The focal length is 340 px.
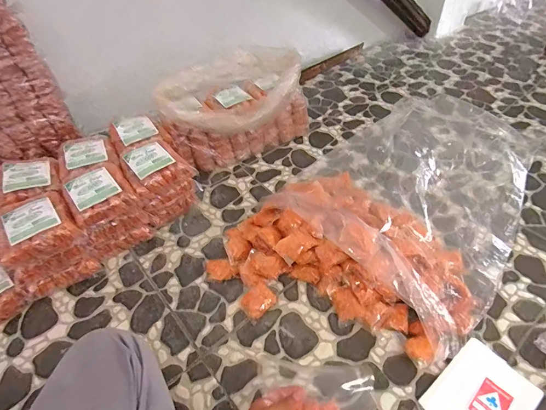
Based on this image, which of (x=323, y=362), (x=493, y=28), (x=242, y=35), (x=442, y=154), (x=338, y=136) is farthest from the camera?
(x=493, y=28)

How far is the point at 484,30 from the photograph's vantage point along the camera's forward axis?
1.687 metres

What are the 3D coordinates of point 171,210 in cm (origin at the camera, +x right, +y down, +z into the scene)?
(-26.1, 1.5, 86.9)

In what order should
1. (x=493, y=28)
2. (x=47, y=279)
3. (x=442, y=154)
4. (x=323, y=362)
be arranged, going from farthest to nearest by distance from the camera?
(x=493, y=28) > (x=442, y=154) > (x=47, y=279) > (x=323, y=362)

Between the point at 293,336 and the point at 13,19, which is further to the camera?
the point at 13,19

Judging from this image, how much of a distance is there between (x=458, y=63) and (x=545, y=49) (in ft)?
1.341

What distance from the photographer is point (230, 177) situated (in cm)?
103.5

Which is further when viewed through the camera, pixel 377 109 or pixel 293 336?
pixel 377 109

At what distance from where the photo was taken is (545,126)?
114.5 cm

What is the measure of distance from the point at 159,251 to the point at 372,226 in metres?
0.539

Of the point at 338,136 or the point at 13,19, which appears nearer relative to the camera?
the point at 13,19

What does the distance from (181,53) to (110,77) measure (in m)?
0.277

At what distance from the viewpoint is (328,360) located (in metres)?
0.667

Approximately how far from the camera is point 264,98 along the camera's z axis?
95.8 centimetres

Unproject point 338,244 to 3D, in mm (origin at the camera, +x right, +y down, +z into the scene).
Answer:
(146, 88, 758)

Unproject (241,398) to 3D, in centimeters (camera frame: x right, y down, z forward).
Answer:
(-5.8, 35.8, 62.7)

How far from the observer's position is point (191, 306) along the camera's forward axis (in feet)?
2.446

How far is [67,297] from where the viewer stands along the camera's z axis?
77.5cm

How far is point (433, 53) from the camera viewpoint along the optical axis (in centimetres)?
155.8

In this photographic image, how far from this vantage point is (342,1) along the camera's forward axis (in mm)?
1435

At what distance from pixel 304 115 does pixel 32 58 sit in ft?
2.484

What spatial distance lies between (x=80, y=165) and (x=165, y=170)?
20.8cm

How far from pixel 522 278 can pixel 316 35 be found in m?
1.192
